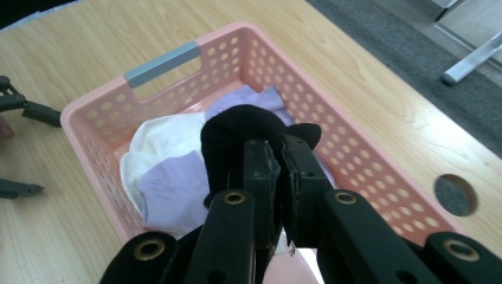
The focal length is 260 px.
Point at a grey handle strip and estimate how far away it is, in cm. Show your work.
Location: (162, 64)
Edges: (128, 81), (198, 46)
Apparent size = sqrt((198 - 128)**2 + (81 - 46)**2) = 78 px
Physical size ~ 7.8 cm
Distance from the camera = focal length * physical size / apparent size = 260 * 7.8 / 78 = 26.0 cm
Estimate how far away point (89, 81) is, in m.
0.339
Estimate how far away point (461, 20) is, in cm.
128.5
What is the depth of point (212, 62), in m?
0.294
